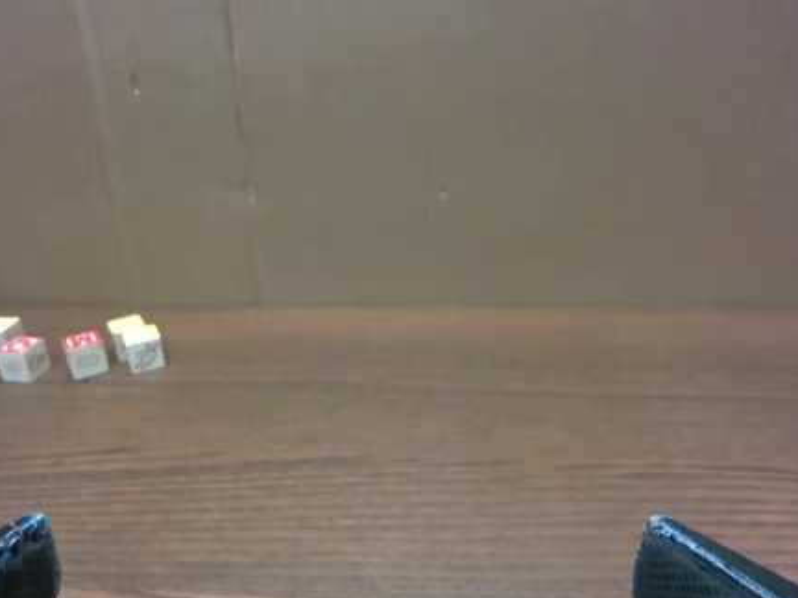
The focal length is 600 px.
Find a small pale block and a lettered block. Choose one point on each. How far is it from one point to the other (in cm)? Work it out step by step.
Small pale block: pixel (85, 357), depth: about 51.8 cm
Lettered block: pixel (145, 340), depth: about 51.7 cm
Difference across the image: about 5.4 cm
Depth difference = 51.8 - 51.7 = 0.1 cm
Distance = sqrt(difference across the image^2 + depth difference^2) = sqrt(5.4^2 + 0.1^2) = 5.4 cm
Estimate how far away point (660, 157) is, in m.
0.541
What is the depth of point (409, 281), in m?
0.620
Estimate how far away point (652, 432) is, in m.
0.413
